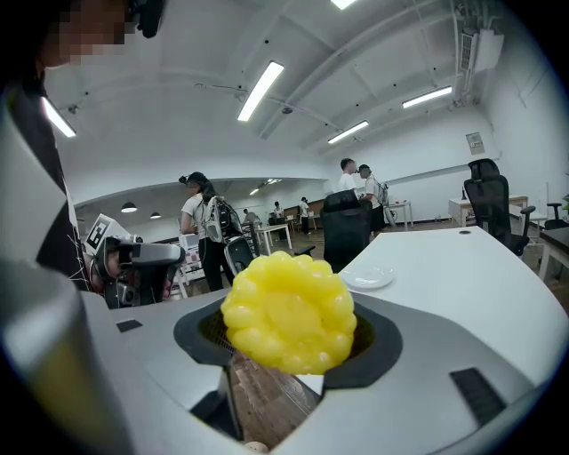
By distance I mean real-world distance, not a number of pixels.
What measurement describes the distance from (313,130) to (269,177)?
2117mm

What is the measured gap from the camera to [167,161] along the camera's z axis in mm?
2296

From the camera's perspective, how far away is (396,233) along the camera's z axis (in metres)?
0.707

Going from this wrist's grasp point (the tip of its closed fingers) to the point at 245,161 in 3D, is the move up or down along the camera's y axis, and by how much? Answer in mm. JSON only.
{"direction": "up", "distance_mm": 1726}

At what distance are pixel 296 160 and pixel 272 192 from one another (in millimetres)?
2013

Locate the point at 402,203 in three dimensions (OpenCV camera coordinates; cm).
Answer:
(298.8, -49.8, 280.2)

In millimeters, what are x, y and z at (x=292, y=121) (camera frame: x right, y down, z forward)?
(213, -2823, 3248)

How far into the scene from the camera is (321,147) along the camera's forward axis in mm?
4691

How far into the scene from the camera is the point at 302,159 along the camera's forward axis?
182.56 inches

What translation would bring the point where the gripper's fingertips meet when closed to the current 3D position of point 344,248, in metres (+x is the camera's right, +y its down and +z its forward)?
(0.566, 0.192, 1.097)

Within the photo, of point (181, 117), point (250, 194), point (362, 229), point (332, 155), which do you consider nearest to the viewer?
point (362, 229)

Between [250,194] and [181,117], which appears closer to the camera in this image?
[181,117]

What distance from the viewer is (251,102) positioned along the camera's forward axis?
1662 millimetres

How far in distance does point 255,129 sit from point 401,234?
4.134m

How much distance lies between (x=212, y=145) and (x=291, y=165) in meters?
2.468

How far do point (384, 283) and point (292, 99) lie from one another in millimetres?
3545

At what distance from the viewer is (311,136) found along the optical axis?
412.5cm

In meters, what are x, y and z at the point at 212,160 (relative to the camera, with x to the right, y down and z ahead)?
(-1.776, -1.527, 2.918)

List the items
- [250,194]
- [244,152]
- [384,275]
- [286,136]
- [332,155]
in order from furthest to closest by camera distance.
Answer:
[250,194] → [332,155] → [286,136] → [244,152] → [384,275]

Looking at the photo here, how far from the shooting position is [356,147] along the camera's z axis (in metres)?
4.162

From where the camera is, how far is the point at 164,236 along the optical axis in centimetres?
493.4

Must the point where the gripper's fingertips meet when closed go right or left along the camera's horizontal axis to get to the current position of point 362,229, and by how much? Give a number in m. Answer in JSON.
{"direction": "right", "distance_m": 0.680}

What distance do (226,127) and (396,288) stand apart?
4153mm

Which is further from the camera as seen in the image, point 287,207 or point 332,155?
point 287,207

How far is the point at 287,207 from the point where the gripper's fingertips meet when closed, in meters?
6.146

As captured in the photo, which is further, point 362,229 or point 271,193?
point 271,193

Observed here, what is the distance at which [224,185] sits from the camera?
222.23 inches
